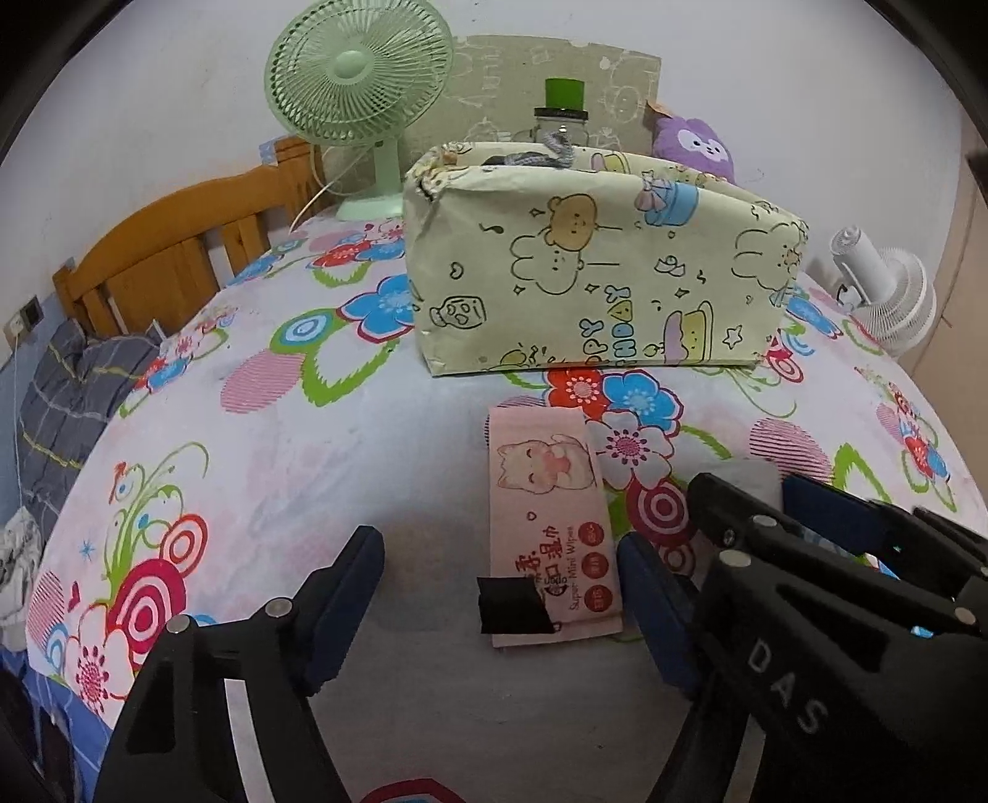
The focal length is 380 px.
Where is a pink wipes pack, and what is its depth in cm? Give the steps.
Pixel: (547, 525)
Opposite edges: (490, 527), (610, 522)
Apparent size = sqrt((610 - 490)^2 + (527 - 522)^2) = 120 px
Real size ≈ 4.0 cm
Depth = focal length * real size / apparent size = 380 * 4.0 / 120 = 12.7 cm
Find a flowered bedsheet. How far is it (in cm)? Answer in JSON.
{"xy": [259, 445], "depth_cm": 15.2}
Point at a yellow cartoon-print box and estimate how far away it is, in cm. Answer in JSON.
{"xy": [592, 272], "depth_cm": 14.1}
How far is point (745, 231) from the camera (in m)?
0.123
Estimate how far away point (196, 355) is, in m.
0.209
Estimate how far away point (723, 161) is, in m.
0.387
